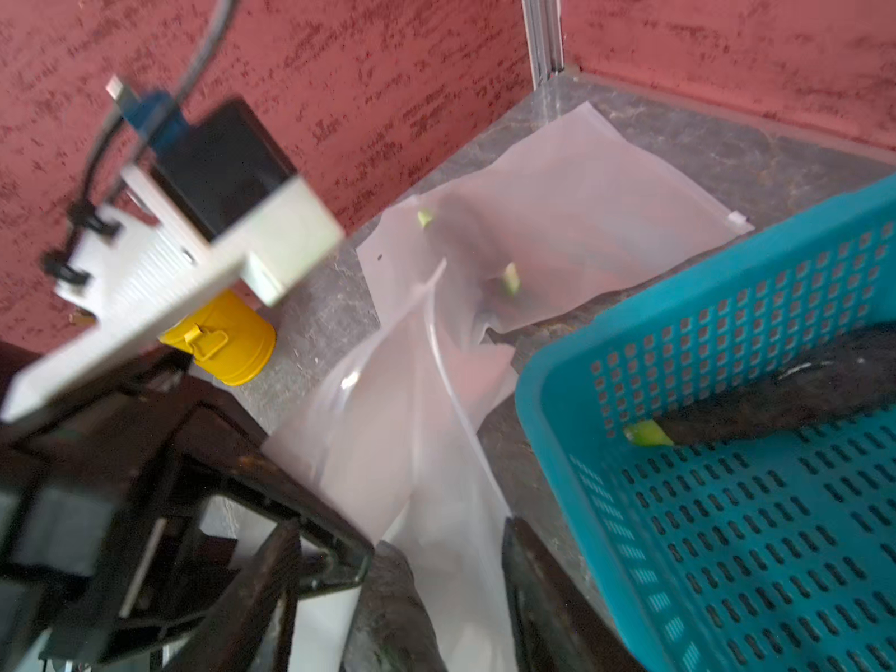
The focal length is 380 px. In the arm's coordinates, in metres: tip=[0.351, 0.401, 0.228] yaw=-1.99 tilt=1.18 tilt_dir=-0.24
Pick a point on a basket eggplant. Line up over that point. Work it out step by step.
Basket eggplant: pixel (827, 379)
Where the gripper would land: (530, 613)
Offset right in the image ~ 0.191 m
Offset up in the image ~ 0.095 m
Image right, in the arm's axes = (cos(yaw), sin(yaw)) = (cos(-1.99), sin(-1.99)) = (-0.407, -0.913)
Image up, in the arm's axes = (-sin(yaw), cos(yaw)) = (0.913, -0.407)
Move = offset right * image right + offset up * image up = 0.191 * (-0.407, -0.913) + 0.095 * (0.913, -0.407) = (0.009, -0.213) m
New position = tip + move = (0.351, 0.401) + (0.009, -0.213) = (0.360, 0.188) m
Distance to move = sqrt(0.009**2 + (-0.213)**2) = 0.213 m
Lined up to begin with (within 0.02 m)? 0.213 >= 0.02, so no
